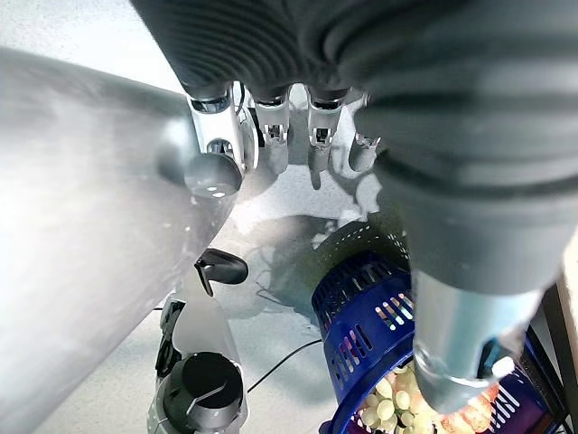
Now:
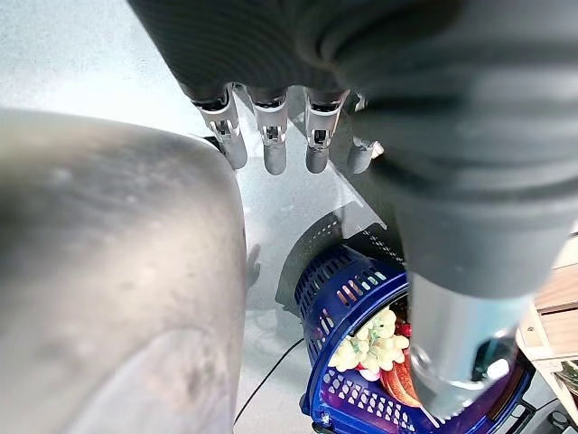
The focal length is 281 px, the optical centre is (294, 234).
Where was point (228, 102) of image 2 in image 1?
on the gripper
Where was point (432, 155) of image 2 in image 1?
on the gripper
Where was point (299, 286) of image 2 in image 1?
[319, 292]
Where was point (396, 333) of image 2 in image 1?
hidden
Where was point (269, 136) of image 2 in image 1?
on the gripper
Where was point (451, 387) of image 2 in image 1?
on the gripper
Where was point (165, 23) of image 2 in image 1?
on the gripper
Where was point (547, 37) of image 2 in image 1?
on the gripper
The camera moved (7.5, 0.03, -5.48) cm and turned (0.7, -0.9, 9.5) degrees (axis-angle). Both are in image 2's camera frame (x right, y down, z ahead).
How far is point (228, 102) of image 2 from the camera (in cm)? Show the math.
Match in image 1: it moves with the camera, so can't triangulate
Depth: about 11.5 cm
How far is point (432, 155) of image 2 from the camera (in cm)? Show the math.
Match in image 1: it moves with the camera, so can't triangulate
Depth: about 5.4 cm
